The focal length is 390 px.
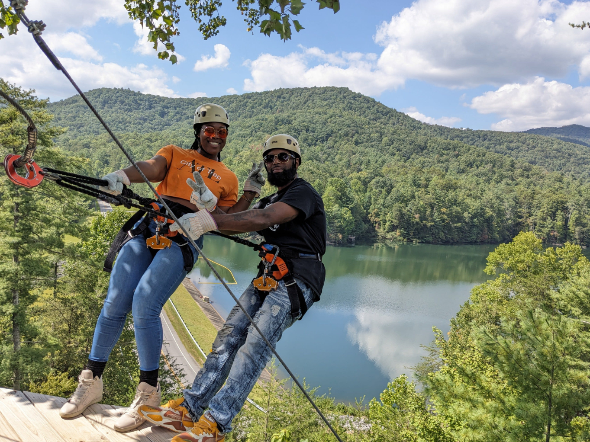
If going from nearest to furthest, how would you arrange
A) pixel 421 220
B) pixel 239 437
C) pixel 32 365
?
1. pixel 32 365
2. pixel 239 437
3. pixel 421 220

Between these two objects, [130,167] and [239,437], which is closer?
[130,167]

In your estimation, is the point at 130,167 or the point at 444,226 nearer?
the point at 130,167

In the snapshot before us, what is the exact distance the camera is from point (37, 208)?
12308 mm

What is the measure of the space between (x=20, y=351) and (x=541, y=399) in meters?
13.8

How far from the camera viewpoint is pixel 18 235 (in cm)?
1168

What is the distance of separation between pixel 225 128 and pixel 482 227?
3020 inches

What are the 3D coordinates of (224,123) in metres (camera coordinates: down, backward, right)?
(-0.79, -3.10, -0.56)

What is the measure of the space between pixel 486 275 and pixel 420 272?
22.9 feet

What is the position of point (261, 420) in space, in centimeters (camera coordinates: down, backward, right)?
(802, -1549, -135)

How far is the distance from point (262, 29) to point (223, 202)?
1287 mm

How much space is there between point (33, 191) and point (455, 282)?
37.1 meters

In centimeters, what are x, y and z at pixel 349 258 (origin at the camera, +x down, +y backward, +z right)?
(465, -4794, 672)

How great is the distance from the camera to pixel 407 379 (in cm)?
2163

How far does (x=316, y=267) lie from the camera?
2809mm

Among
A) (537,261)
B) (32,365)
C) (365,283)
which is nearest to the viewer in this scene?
(32,365)

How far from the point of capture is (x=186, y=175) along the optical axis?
289 cm

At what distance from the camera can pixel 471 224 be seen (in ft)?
233

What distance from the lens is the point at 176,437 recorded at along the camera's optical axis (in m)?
2.29

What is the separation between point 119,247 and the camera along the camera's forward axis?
9.30ft

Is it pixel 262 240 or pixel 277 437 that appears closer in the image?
pixel 262 240

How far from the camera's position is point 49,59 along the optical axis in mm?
1798

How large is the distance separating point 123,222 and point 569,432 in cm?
2218
